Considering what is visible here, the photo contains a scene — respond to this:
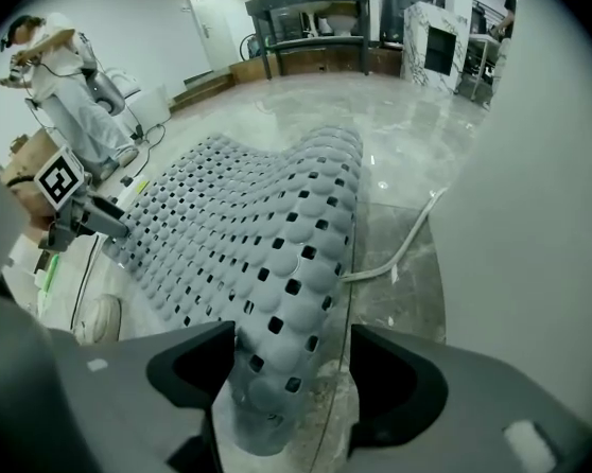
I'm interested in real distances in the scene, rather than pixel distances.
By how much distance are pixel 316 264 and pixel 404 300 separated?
0.112m

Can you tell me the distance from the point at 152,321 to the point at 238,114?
0.762 m

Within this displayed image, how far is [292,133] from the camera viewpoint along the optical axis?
362mm

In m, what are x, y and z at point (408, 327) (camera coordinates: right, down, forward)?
(0.112, 0.088, 0.124)

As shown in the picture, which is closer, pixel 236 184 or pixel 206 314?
pixel 206 314

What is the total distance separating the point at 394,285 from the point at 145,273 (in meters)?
0.340

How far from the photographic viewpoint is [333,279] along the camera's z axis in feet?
0.347

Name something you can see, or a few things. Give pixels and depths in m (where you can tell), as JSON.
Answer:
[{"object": "mat", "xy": [258, 222], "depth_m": 0.127}, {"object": "thin white cable", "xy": [406, 243]}]

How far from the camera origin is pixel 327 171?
5.29 inches

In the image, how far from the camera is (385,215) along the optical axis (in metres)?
0.196

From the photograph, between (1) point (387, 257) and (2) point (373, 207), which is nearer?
(1) point (387, 257)

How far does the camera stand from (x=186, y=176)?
264 mm

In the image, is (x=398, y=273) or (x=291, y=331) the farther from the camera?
(x=398, y=273)

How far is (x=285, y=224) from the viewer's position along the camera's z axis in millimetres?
111

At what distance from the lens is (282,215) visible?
0.116m

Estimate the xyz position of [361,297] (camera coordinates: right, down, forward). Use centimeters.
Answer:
(6.6, 6.1, 14.7)

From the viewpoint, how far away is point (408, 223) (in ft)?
0.610

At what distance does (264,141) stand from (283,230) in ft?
1.121
